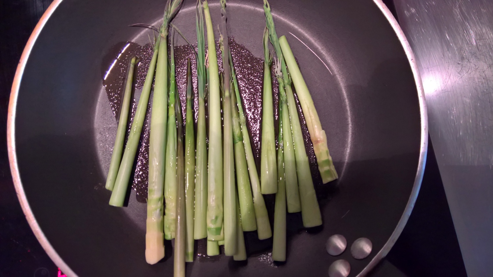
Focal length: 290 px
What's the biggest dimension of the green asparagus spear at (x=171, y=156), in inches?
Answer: Approximately 6.0 in
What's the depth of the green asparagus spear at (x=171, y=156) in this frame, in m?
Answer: Approximately 0.215 m
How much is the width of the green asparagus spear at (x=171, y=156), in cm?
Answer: Approximately 0.8 cm
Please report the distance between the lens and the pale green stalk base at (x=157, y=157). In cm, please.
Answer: Approximately 21.1 cm
